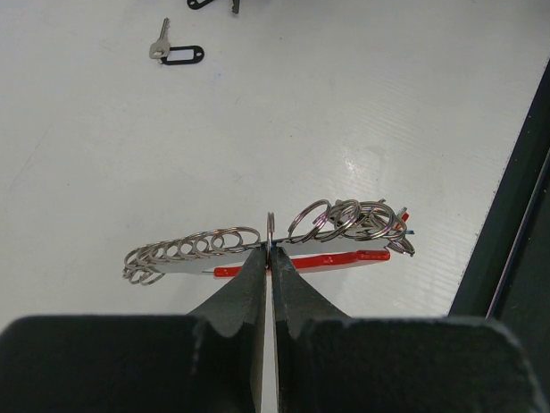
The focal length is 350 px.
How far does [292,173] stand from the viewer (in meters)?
0.34

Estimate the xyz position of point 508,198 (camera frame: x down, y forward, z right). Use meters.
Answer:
(-0.007, 0.326, 0.218)

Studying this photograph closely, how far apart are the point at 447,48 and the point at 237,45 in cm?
22.1

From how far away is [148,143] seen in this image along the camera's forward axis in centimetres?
36.2

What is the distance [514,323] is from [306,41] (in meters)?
0.34

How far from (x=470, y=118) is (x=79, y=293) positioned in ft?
1.36

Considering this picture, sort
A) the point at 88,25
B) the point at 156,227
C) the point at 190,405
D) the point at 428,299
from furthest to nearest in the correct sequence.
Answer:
the point at 88,25 > the point at 156,227 > the point at 428,299 > the point at 190,405

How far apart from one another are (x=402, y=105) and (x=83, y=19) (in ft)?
1.22

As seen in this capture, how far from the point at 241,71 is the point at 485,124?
9.90 inches

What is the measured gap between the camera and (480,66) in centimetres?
35.6

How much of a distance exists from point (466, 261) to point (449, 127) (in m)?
0.13

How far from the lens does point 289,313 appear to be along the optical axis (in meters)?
0.08

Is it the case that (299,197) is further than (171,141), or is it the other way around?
(171,141)

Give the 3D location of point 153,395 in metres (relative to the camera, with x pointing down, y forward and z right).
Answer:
(0.016, 0.029, -0.010)

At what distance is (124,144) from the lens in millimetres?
364

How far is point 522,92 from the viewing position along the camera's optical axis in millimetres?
347

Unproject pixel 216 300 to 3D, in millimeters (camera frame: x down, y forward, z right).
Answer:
(24, 88, -15)

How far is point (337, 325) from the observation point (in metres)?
0.03

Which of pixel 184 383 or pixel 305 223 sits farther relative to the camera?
pixel 305 223

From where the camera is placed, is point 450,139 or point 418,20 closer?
point 450,139

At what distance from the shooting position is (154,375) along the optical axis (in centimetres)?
3.0

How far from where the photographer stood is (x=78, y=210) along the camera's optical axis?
35.0cm

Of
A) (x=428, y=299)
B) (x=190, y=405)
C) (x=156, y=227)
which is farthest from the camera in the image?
(x=156, y=227)
